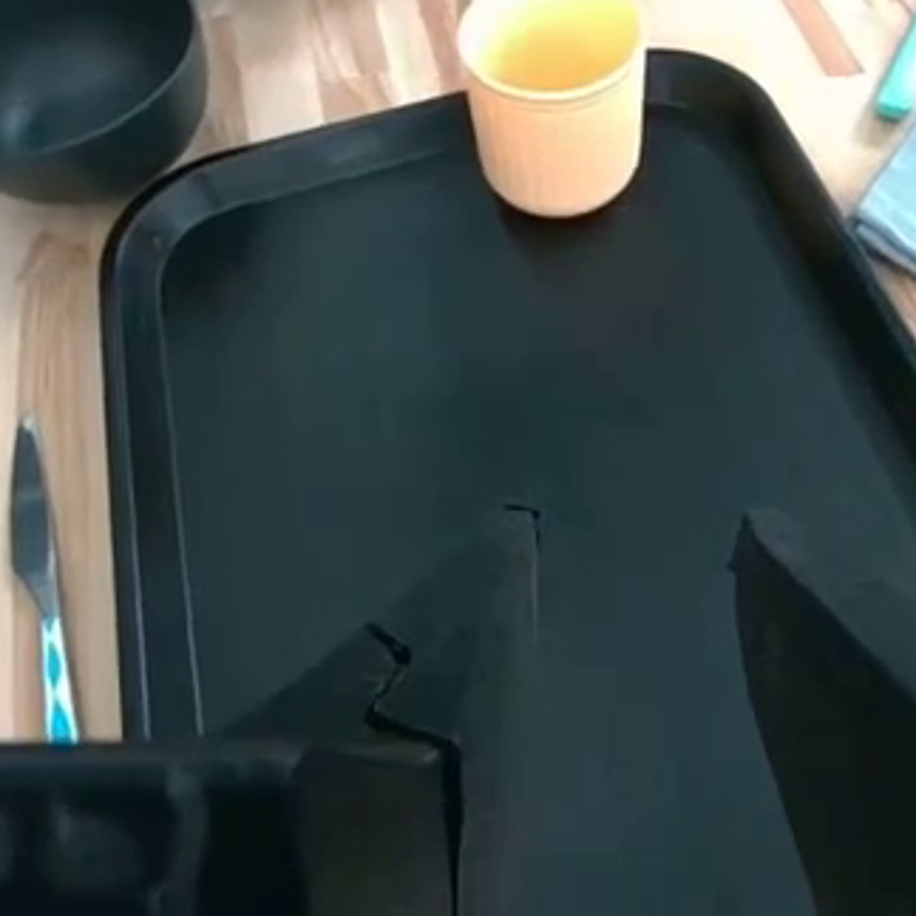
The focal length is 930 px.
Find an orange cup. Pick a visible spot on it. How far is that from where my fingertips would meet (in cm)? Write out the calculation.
Where the fingertips would meet: at (657, 560), depth: about 10.9 cm
Orange cup: at (551, 24), depth: about 45.2 cm
Ahead = object depth - fingertip depth = 45.2 - 10.9 = 34.3 cm
Right of the fingertips: about -1.8 cm
Down from the fingertips: about -20.3 cm
Straight-line distance = sqrt(ahead^2 + right^2 + down^2) = sqrt(34.3^2 + (-1.8)^2 + (-20.3)^2) = 39.9 cm
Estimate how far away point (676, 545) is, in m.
0.390
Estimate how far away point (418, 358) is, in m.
0.443
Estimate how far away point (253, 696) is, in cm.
36.7
